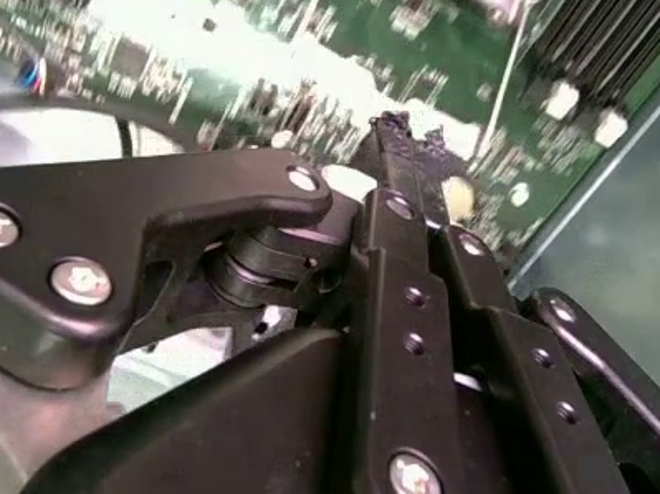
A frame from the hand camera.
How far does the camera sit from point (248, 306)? 11 cm
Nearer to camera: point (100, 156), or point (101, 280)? point (101, 280)
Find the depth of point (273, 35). 21 cm
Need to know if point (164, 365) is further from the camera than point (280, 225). yep
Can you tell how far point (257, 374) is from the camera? 8 cm
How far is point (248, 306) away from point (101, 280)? 4 cm
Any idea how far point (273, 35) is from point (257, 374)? 16 cm
